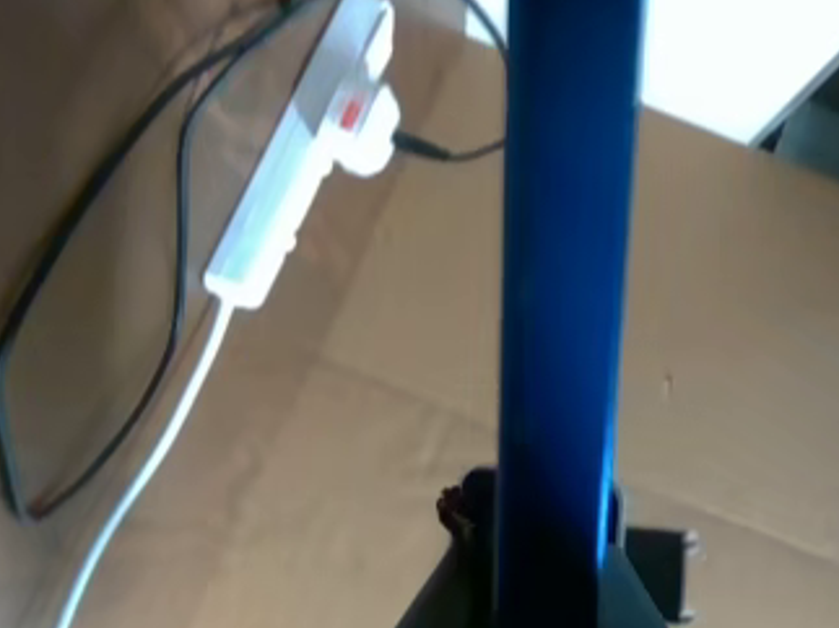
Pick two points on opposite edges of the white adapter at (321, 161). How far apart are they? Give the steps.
Physical size: about 20.3 cm
Endpoints: (249, 307), (393, 19)
Size in pixels = sqrt((393 - 249)^2 + (307 - 19)^2) = 322 px
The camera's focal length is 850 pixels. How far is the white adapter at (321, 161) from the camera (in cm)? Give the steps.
Depth = focal length * physical size / size in pixels = 850 * 20.3 / 322 = 53.6 cm
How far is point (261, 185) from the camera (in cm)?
49.4
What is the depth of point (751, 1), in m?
0.755
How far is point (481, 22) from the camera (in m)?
0.956
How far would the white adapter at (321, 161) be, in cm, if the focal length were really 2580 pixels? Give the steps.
Depth = focal length * physical size / size in pixels = 2580 * 20.3 / 322 = 162.7 cm
